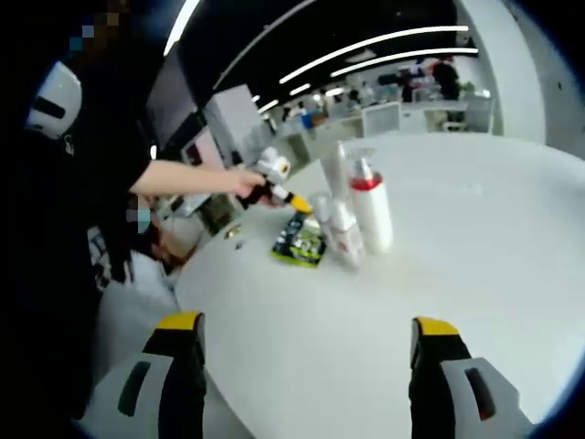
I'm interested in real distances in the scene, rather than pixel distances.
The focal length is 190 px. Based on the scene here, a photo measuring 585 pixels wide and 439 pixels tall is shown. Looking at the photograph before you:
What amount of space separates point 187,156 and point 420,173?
106.9cm

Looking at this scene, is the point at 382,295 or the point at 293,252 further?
the point at 293,252

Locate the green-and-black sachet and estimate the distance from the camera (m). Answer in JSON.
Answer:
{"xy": [299, 241], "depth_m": 0.377}

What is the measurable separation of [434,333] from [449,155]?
0.67 metres

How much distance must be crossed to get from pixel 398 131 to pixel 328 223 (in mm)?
1906

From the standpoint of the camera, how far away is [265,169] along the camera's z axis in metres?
0.46

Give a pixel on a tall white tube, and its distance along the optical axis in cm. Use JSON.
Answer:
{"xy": [336, 178], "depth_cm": 28.2}

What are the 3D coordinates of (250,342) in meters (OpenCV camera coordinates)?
(-0.081, 0.174, 0.253)

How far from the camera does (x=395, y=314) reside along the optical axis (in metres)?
0.21

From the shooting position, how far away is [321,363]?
0.19 meters

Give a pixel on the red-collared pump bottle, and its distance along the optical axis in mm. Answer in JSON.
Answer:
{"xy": [370, 210], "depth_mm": 258}

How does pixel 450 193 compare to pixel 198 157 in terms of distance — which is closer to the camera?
pixel 450 193

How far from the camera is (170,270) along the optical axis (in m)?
1.41

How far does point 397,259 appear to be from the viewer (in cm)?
27.8

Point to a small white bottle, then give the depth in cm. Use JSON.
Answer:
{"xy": [345, 233], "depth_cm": 25.7}

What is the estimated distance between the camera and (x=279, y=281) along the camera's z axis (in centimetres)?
34.4

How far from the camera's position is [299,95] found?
441.9cm

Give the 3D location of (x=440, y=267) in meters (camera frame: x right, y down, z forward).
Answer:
(0.197, 0.056, 0.229)

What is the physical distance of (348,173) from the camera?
263mm

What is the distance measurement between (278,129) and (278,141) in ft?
0.94

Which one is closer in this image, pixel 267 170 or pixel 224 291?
pixel 224 291
